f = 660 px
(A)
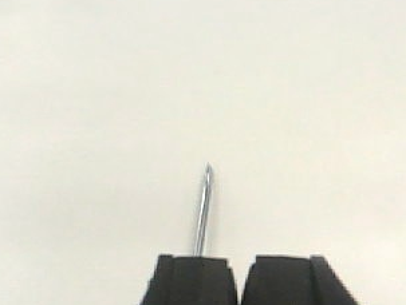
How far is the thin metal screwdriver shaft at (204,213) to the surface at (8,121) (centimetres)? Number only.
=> 17.0
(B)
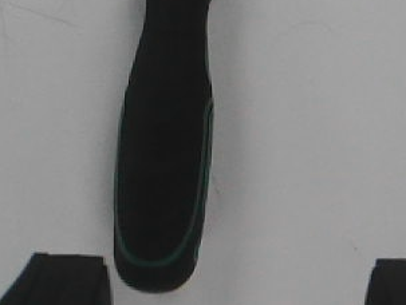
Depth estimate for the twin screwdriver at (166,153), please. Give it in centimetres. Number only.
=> 21.6
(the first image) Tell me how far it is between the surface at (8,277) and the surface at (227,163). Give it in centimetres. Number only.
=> 15.5
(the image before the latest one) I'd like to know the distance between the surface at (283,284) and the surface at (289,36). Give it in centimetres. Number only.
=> 46.2
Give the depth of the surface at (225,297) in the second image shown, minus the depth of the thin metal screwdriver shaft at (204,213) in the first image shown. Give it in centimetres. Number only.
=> -20.4
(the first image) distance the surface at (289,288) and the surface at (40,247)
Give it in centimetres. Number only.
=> 33.7
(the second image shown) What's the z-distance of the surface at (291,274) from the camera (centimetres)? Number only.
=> 22.1
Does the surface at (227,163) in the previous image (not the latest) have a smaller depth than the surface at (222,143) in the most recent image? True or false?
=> False
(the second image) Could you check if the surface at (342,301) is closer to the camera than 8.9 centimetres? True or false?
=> False
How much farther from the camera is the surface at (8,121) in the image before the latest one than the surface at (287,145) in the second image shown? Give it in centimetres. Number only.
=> 27.3
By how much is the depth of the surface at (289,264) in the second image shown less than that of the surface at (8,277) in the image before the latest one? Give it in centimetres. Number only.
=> 18.4
